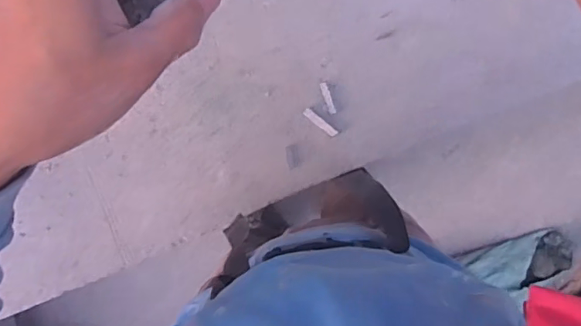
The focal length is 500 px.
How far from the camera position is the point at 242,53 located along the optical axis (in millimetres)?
655

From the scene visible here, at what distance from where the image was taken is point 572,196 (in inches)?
59.00

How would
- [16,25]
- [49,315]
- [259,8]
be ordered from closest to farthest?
[16,25] → [259,8] → [49,315]

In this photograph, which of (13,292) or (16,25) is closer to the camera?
(16,25)

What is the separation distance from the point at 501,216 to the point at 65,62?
5.162ft

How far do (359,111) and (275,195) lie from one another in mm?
160

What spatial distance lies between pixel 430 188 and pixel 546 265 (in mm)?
396

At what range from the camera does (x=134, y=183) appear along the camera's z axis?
0.667 m

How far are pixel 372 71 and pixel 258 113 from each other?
166mm

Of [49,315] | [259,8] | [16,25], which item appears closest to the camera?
[16,25]

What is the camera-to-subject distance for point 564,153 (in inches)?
56.85

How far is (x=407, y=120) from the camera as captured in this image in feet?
2.249

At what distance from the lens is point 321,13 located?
0.656 metres

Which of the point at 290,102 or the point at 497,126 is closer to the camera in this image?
the point at 290,102

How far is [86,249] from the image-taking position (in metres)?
0.666

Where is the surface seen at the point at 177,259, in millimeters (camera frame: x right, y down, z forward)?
(-333, 281, 1549)

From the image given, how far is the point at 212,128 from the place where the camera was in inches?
26.13

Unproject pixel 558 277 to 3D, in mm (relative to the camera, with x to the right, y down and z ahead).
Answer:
(802, 339, 1483)

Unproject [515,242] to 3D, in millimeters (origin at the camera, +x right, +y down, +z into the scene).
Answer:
(671, 233, 1478)

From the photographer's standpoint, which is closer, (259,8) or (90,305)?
(259,8)

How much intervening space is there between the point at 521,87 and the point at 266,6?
1.210 feet

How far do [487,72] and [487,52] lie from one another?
0.028 meters

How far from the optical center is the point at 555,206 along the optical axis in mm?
1526
